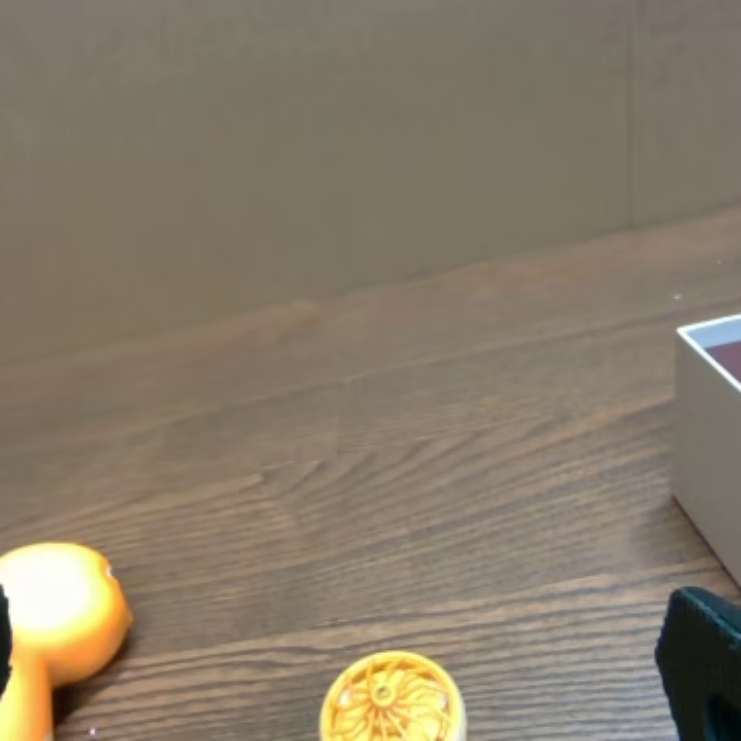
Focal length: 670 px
Can you confirm the yellow disc at (394, 696) lies to the right of the end effector?
yes
Measured only along the gripper's pointing direction, how far away from the fingertips is the yellow disc at (394, 696) in cm?
roughly 9.1 centimeters
In image space from the wrist cam, does the gripper go up or down toward the yellow disc at (394, 696)?
down
